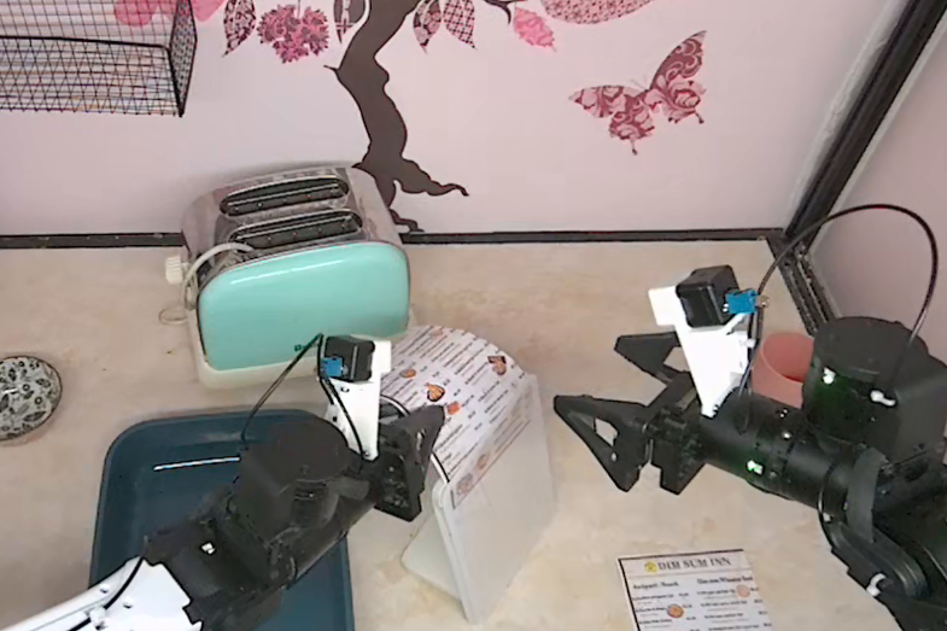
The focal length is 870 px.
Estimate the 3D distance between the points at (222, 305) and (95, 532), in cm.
27.1
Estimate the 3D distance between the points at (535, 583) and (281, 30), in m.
0.69
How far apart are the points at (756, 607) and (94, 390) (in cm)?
78.4
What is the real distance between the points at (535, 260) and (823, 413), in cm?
73.6
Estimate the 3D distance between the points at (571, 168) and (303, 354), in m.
0.77
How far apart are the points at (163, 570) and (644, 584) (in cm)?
55.9
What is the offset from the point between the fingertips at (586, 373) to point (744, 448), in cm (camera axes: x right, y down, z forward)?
7.5, 4.2, -10.1
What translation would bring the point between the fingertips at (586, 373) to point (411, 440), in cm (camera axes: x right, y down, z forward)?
-13.1, 5.5, 2.6
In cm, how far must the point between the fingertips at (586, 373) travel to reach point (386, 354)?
15.2
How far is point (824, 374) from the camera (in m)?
0.50
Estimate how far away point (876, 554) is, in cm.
47.7
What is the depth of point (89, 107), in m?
0.90
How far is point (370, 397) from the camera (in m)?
0.67
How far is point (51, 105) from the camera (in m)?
0.89
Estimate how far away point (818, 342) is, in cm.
50.4
